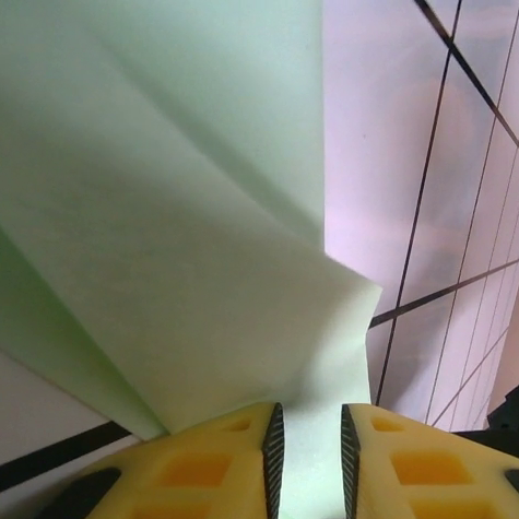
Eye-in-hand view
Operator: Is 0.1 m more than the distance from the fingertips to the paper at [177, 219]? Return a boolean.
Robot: true
